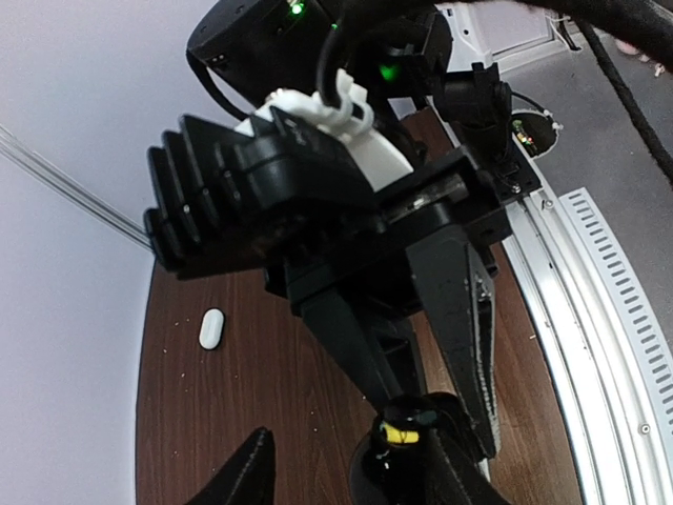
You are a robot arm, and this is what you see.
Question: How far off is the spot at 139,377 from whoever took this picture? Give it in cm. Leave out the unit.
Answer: 62.2

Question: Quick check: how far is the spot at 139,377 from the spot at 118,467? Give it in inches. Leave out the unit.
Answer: 7.7

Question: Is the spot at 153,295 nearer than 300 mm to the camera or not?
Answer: no

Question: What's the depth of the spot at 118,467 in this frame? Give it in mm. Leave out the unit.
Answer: 509

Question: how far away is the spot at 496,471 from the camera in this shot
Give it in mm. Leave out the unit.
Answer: 284

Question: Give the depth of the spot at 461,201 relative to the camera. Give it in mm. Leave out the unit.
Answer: 124

